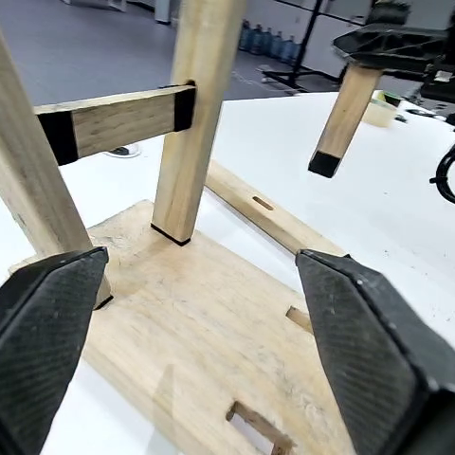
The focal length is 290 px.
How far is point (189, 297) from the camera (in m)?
0.213
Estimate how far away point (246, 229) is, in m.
0.330
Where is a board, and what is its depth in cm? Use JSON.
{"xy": [218, 332], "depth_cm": 19.6}
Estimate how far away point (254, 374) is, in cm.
18.0
